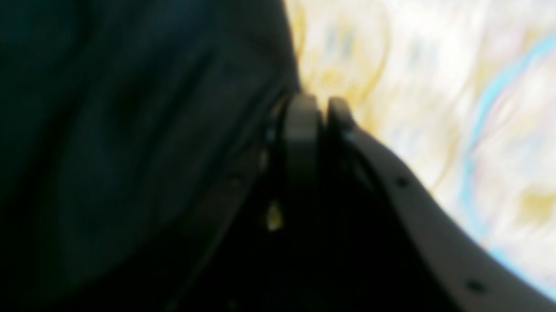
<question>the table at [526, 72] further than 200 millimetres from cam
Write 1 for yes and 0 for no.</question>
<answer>0</answer>
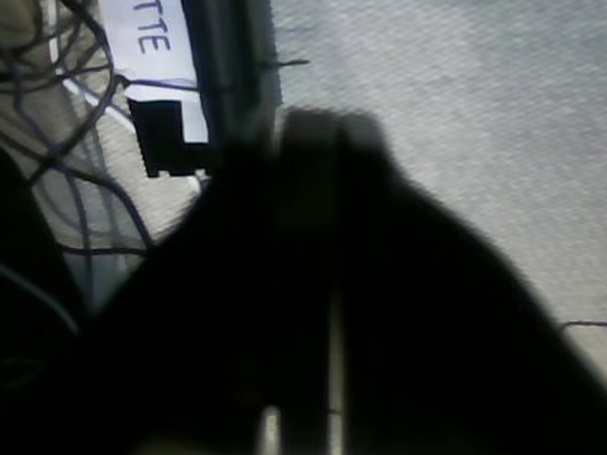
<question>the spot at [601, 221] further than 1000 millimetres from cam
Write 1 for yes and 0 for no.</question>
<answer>0</answer>
